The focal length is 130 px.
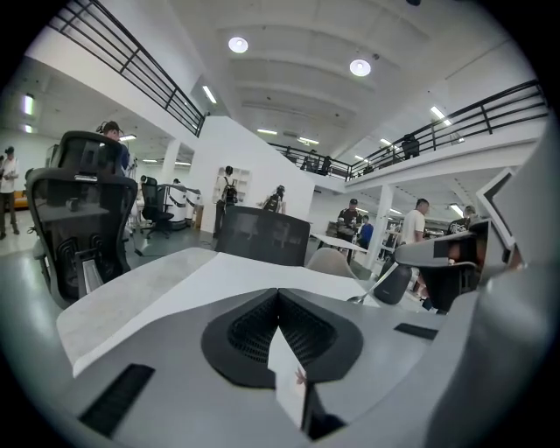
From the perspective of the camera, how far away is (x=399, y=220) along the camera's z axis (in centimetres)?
270.1

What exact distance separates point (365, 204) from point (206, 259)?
19.422 feet

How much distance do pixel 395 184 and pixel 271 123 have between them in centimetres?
620.7

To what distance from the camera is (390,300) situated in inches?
15.97

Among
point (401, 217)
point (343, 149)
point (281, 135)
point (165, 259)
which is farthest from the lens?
point (281, 135)

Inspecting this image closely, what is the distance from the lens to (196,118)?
305.2 cm

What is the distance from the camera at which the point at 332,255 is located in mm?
945

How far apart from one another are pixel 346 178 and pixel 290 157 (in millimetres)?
2390

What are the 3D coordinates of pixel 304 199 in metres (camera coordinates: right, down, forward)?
(0.739, -0.739, 3.665)

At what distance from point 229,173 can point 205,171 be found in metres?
1.21

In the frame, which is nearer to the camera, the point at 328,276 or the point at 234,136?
the point at 328,276

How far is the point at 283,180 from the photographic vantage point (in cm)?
356.8

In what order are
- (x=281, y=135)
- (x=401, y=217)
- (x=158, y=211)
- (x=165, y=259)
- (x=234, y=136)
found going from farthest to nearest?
1. (x=281, y=135)
2. (x=234, y=136)
3. (x=401, y=217)
4. (x=158, y=211)
5. (x=165, y=259)

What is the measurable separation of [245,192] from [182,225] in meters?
1.84

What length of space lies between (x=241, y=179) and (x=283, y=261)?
335.2 centimetres

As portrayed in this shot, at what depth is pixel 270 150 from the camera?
3.47m

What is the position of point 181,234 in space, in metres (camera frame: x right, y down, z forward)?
(-2.162, 0.182, 2.583)

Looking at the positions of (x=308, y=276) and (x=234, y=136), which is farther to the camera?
(x=234, y=136)

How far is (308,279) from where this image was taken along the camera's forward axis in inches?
21.42

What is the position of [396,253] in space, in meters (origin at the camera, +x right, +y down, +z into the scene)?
(0.173, 0.040, 0.153)

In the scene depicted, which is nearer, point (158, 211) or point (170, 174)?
point (158, 211)

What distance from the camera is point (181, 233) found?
8.659 feet

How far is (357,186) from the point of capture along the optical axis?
13.381 feet
